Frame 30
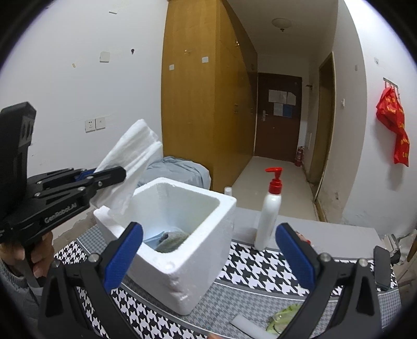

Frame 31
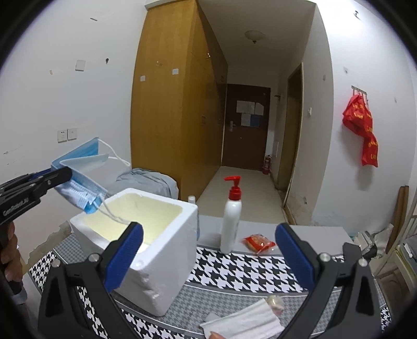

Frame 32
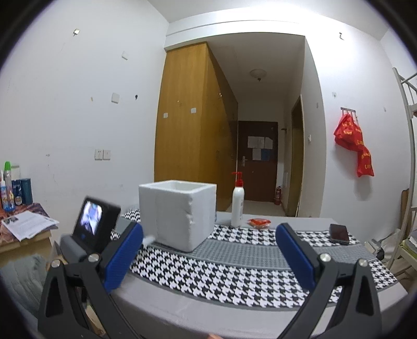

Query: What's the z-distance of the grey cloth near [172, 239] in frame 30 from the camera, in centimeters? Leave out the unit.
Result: 27.9
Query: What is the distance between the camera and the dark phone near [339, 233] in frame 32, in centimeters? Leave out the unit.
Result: 39.3
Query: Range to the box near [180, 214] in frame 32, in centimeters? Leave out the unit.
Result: 37.3
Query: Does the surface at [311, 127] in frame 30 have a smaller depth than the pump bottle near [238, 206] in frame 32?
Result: no
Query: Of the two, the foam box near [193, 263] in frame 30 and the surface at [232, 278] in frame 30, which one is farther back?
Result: surface at [232, 278] in frame 30
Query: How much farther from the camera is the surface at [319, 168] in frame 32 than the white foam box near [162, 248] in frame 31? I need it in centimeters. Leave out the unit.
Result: 114.7
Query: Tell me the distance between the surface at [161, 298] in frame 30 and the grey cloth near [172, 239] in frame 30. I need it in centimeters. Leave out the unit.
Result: 11.7
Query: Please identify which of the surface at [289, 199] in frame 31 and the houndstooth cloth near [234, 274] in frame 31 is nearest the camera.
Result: houndstooth cloth near [234, 274] in frame 31
